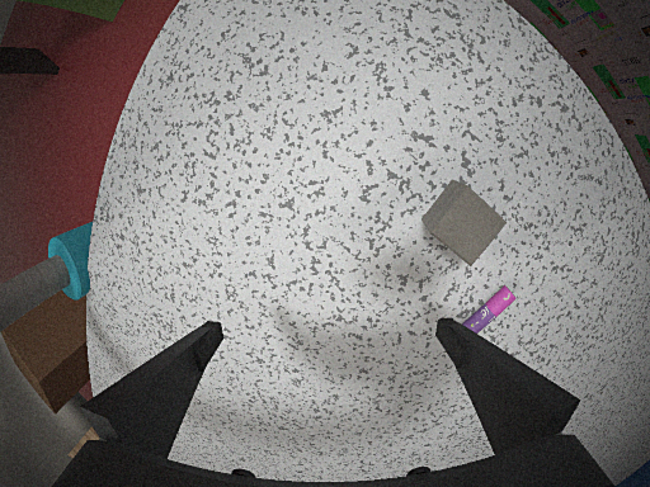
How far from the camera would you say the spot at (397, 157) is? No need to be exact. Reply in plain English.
I'd estimate 16 cm.

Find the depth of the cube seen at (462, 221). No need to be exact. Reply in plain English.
Its depth is about 13 cm.

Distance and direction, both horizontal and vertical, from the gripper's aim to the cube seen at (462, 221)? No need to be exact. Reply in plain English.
Move the gripper 7 cm to the right and 5 cm up.

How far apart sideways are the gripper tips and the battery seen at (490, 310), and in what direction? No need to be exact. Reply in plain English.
12 cm to the right, roughly.

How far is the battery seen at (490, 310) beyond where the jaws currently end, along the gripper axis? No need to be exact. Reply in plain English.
4 cm.

